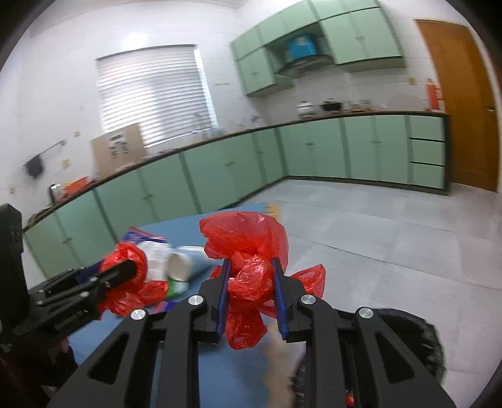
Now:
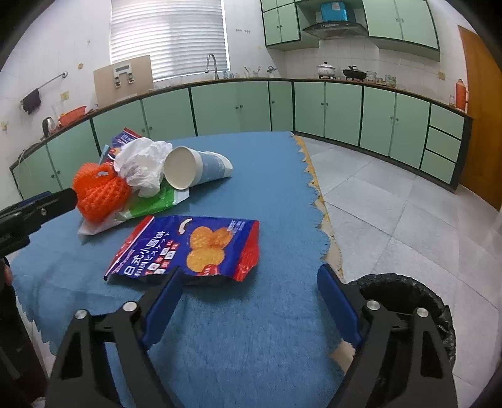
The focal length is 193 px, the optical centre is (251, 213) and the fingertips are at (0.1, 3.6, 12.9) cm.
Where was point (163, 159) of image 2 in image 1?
[165, 260]
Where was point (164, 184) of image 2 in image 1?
[169, 278]
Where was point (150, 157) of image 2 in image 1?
[155, 260]
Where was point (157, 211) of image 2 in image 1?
[168, 298]
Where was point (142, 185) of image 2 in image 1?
[155, 282]
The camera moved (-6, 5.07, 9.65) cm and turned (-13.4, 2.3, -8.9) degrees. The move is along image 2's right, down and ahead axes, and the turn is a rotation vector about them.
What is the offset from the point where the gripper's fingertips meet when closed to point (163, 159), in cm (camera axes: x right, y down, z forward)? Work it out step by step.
In image 1: (165, 260)
Lens distortion: too large to triangulate
Depth ~ 21.4 cm
Right of the camera ~ -10.9 cm
Down from the camera ~ -6.7 cm
From the fingertips = (right, down, depth) - fingertips = (-10.9, -6.7, 21.4) - (0.1, 3.6, 12.9) = (-11.0, -10.3, 8.5) cm
Between the fingers? no
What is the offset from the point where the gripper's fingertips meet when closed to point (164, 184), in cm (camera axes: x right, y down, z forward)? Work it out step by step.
In image 1: (169, 278)
Lens distortion: too large to triangulate
Depth ~ 22.3 cm
Right of the camera ~ -11.0 cm
Down from the camera ~ -3.7 cm
From the fingertips = (right, down, depth) - fingertips = (-11.0, -3.7, 22.3) - (0.1, 3.6, 12.9) = (-11.1, -7.3, 9.4) cm
Between the fingers? no
